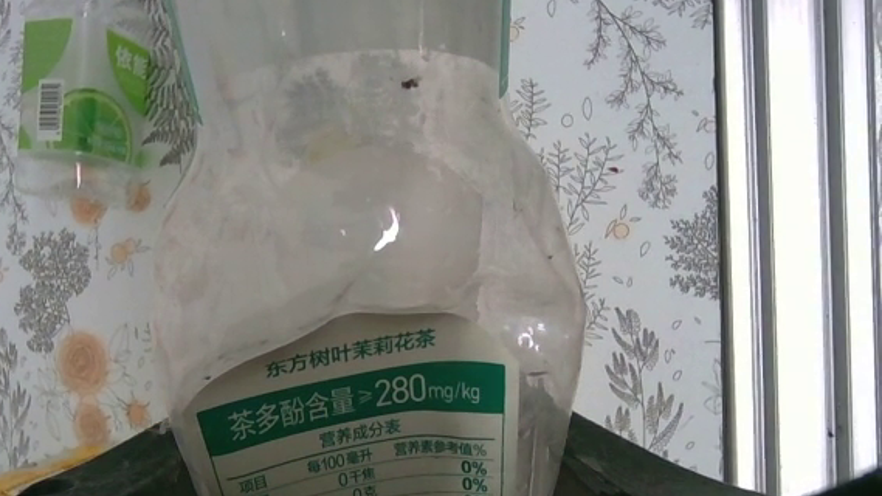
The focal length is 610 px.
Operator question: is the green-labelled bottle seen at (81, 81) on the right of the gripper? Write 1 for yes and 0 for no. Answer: 0
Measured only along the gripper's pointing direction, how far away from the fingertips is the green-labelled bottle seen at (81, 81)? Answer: 22.2cm
